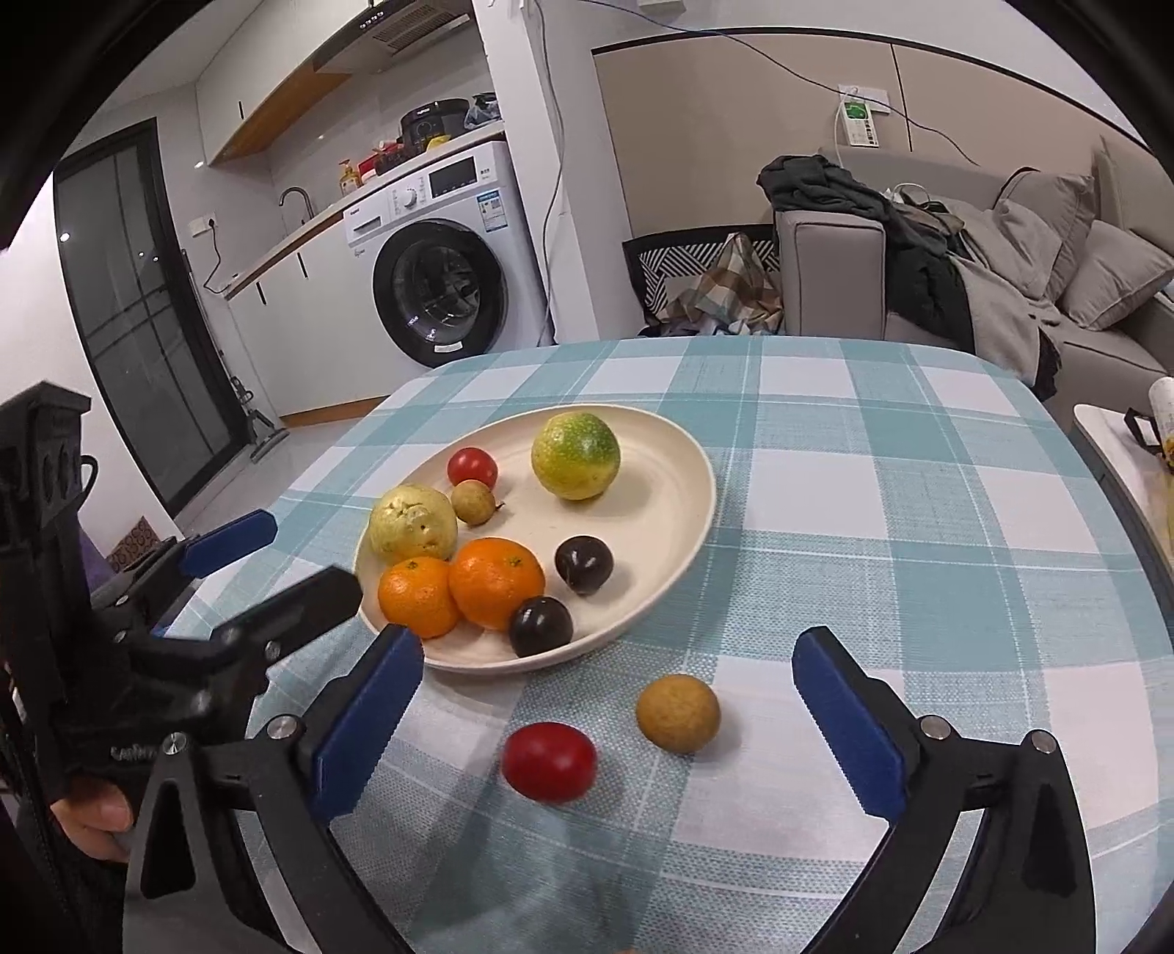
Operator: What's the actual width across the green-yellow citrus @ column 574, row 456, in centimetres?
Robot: ~5 cm
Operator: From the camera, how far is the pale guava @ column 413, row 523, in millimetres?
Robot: ~205 mm
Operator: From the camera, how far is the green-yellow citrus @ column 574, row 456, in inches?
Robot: ~9 in
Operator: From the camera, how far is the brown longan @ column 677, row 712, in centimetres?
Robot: ~13 cm
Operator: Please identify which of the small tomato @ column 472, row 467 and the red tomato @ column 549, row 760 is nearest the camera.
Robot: the red tomato
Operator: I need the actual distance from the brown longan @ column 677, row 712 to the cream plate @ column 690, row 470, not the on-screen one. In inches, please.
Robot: ~5 in
